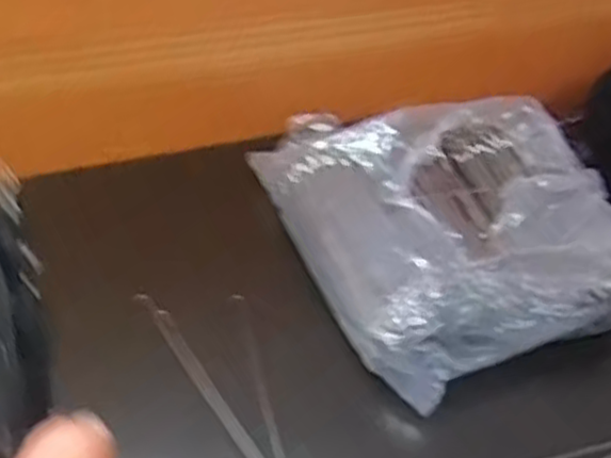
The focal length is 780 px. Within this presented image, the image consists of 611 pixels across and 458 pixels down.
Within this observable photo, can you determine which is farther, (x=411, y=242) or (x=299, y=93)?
(x=299, y=93)

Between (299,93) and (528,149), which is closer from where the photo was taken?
(528,149)

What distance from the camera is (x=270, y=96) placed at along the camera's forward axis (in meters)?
1.23

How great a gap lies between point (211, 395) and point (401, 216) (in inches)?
6.31

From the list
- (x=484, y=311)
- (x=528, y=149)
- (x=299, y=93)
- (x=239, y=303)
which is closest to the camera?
(x=484, y=311)

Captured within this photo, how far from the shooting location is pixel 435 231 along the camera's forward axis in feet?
1.55

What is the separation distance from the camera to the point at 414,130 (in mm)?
557

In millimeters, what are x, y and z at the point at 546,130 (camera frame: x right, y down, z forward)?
(176, -72, 563)

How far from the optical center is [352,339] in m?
0.46

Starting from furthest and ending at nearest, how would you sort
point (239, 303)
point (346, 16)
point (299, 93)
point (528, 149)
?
point (299, 93)
point (346, 16)
point (528, 149)
point (239, 303)

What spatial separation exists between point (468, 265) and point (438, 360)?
61mm

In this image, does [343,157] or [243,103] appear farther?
[243,103]

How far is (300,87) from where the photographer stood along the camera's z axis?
1.21 metres

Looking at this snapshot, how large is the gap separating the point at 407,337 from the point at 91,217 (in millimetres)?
307

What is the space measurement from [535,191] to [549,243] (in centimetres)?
3.4

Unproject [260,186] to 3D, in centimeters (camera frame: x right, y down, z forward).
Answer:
(-3.4, -3.2, 59.6)

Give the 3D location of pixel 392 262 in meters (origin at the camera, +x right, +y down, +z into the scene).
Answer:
(0.052, 0.020, 0.460)

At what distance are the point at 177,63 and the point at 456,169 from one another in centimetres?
69.1

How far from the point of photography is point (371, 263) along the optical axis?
0.47 meters

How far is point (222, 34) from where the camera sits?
4.050ft

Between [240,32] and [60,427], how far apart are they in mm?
1059

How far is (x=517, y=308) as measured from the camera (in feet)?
1.47

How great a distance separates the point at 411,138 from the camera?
1.830 ft
